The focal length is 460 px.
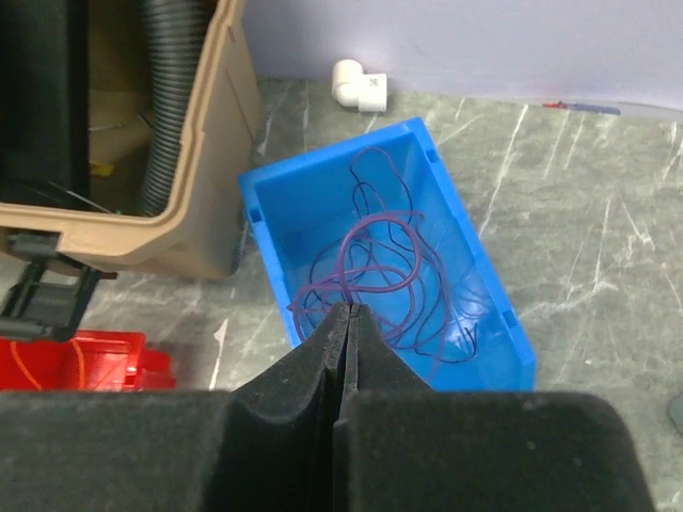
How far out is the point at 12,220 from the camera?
0.930ft

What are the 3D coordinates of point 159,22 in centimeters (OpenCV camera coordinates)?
(-12.7, -16.4, 32.9)

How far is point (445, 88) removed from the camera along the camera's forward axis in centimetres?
50.1

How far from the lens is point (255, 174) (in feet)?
1.165

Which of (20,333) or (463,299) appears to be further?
(463,299)

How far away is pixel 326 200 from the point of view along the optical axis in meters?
0.406

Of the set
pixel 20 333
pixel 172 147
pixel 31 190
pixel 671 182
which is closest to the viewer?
pixel 20 333

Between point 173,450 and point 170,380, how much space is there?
410 millimetres

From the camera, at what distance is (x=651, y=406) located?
1.284 ft

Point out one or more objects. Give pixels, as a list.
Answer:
- blue bin (274, 208)
- purple wires (382, 277)

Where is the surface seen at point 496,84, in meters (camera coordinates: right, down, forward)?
(0.169, -0.186, 0.491)

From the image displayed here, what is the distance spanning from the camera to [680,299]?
16.50 inches

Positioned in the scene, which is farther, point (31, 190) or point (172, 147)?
point (31, 190)

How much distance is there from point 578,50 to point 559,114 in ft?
0.241

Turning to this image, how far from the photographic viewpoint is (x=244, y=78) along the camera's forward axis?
1.354 feet

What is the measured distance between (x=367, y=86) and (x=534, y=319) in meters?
0.281

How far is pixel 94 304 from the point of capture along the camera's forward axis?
44.6 cm

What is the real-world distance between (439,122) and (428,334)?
22.8 centimetres
